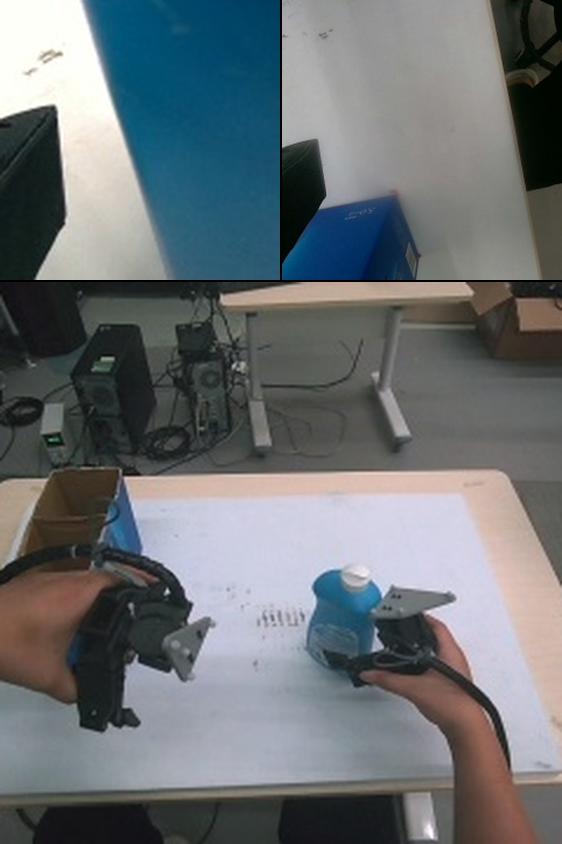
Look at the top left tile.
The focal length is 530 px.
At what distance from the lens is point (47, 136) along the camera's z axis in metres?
0.095

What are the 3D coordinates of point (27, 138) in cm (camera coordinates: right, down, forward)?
(-1.8, 0.0, 9.0)

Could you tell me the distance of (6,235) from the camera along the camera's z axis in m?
0.080

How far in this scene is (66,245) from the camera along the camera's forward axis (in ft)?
0.527

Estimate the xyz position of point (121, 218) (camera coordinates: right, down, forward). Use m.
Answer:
(-0.005, 0.023, 0.162)

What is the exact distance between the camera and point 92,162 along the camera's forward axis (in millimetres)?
176

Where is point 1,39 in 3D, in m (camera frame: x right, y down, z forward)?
(-0.055, -0.040, 0.218)

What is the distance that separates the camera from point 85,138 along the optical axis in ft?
0.597

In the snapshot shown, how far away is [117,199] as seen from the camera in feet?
0.547

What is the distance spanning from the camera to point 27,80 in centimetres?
20.2

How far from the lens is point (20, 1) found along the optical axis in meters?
0.230

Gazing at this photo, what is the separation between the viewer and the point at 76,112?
190mm

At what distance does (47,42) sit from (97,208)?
0.080m
